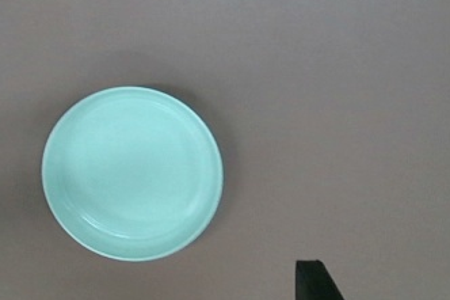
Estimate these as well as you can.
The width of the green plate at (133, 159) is 19.8 cm.
